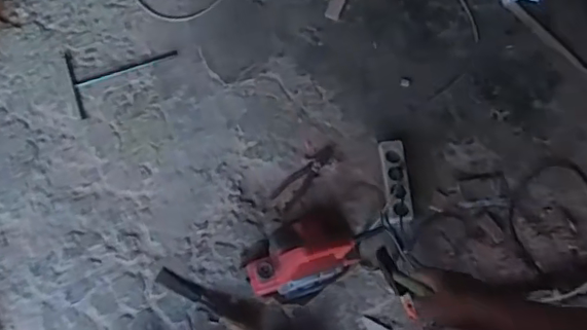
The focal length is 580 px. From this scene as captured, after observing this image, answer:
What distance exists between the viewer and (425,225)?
4.705 feet

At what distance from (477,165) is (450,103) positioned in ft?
0.58

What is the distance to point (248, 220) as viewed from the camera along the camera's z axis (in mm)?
1441

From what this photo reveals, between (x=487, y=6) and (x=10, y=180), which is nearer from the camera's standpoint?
(x=10, y=180)

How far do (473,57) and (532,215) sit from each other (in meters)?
0.44

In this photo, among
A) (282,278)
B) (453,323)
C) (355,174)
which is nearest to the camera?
(453,323)

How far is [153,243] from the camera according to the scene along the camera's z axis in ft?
4.65

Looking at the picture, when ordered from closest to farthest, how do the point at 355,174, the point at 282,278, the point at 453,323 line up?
the point at 453,323 → the point at 282,278 → the point at 355,174

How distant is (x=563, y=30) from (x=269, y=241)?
0.94 metres

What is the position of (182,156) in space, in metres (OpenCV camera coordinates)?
(-0.283, -0.021, 1.478)

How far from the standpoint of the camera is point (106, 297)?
1365mm

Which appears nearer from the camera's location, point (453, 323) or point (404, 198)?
point (453, 323)

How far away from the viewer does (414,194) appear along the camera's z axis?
58.78 inches

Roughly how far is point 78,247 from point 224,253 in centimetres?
35.7

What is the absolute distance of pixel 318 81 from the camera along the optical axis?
5.001 ft

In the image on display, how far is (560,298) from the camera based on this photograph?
1394mm

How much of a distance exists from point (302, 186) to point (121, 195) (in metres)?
0.45

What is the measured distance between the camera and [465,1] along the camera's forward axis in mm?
1607

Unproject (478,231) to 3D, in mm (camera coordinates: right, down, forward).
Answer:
(449, 162, 1450)

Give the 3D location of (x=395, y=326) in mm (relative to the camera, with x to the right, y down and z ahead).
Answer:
(235, 375, 1383)

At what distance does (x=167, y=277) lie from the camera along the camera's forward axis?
4.570 ft

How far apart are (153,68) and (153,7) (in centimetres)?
18.1

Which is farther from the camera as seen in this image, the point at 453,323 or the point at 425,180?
the point at 425,180
